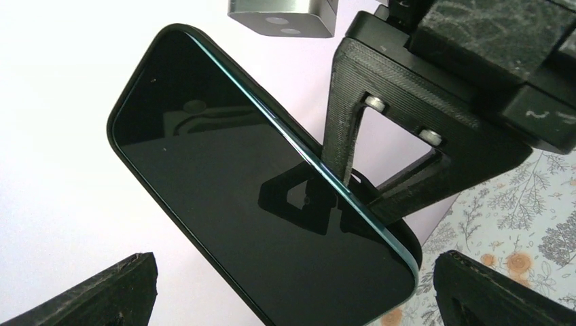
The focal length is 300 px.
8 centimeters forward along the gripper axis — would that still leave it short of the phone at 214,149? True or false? false
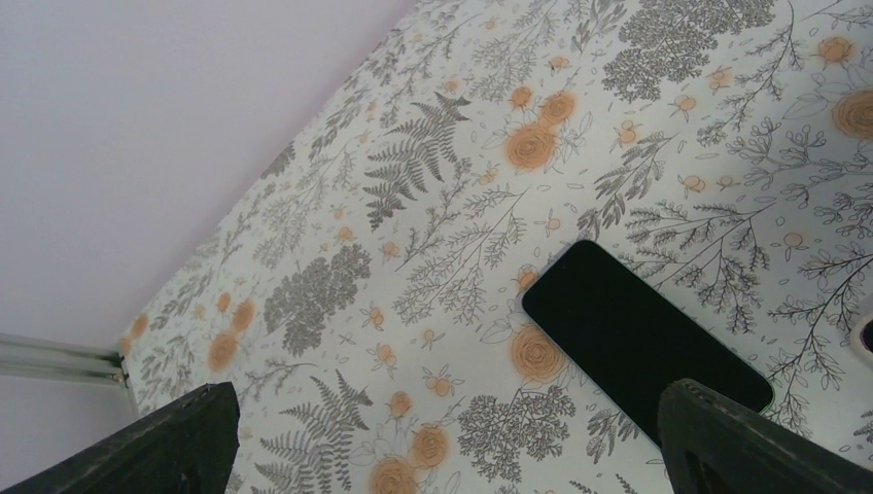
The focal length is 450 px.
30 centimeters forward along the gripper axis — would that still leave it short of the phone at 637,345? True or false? false
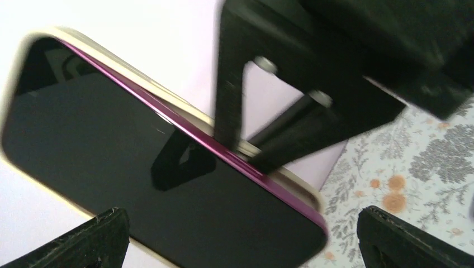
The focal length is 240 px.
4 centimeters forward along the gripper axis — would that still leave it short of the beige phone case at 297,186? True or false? false
